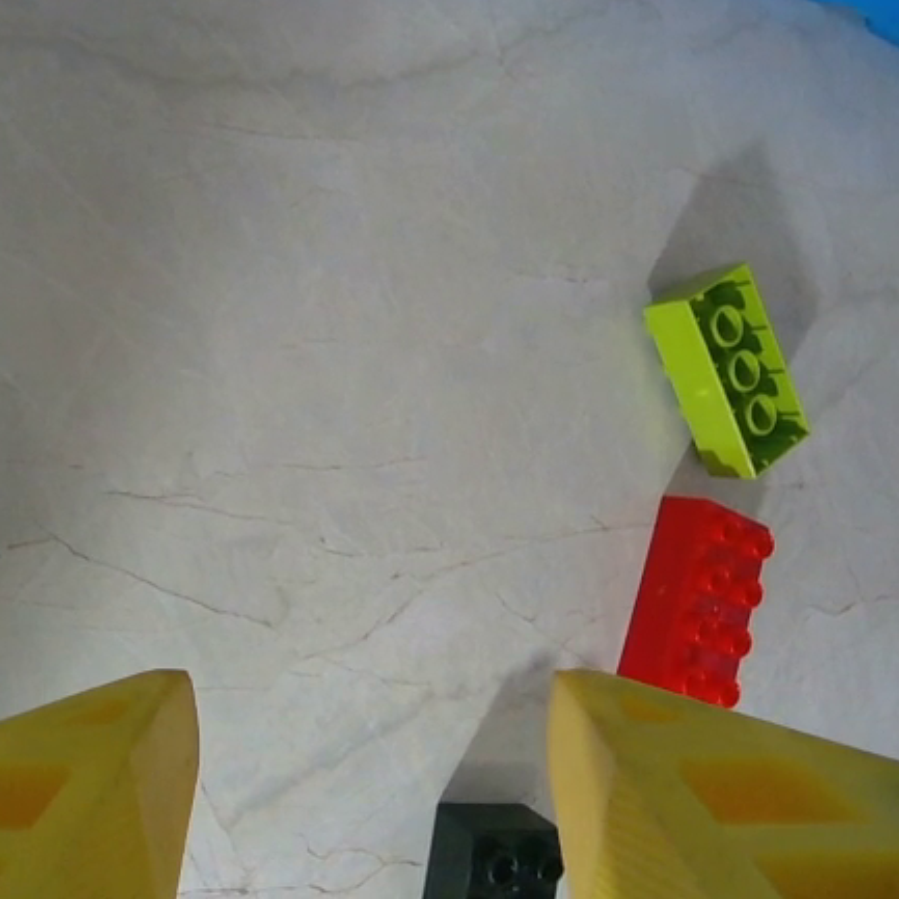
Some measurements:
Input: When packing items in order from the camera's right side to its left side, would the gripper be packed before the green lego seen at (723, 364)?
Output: No
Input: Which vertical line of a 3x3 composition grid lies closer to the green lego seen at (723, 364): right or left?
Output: Right
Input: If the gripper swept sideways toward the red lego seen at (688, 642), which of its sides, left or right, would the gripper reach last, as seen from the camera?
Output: Right
